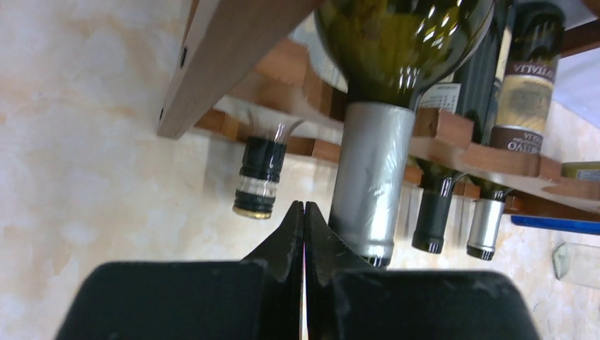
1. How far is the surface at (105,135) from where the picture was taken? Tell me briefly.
It's about 203mm away.
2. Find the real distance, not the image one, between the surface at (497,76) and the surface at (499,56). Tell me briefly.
It's about 18mm.
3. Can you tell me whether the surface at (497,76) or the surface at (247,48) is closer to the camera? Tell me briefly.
The surface at (247,48) is the nearer one.
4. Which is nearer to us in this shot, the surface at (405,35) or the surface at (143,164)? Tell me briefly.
The nearer one is the surface at (405,35).
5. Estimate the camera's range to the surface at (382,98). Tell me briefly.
Around 110mm.
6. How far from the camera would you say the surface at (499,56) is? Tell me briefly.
I'd estimate 281mm.
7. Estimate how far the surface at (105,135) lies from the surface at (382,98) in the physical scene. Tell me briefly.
187mm
